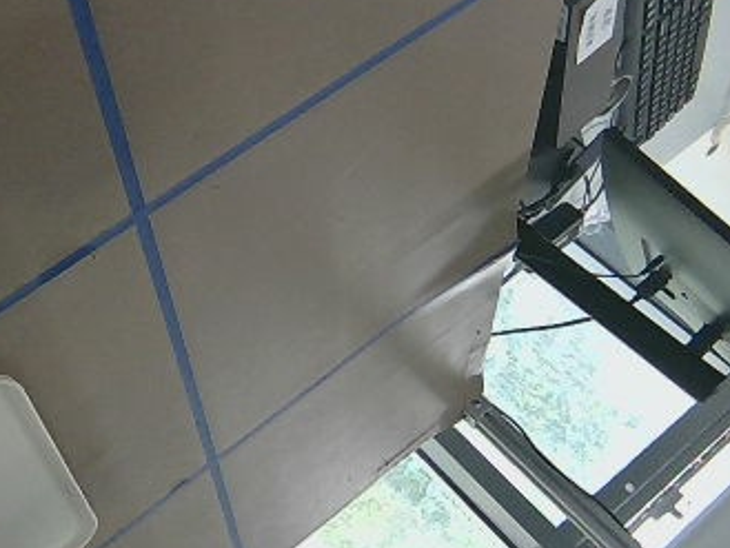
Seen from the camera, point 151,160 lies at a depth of 0.609 m.
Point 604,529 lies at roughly 1.327 m from the camera.
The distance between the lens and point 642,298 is 1.289 m.
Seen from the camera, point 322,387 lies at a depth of 1.035 m.
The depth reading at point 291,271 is 0.827 m.
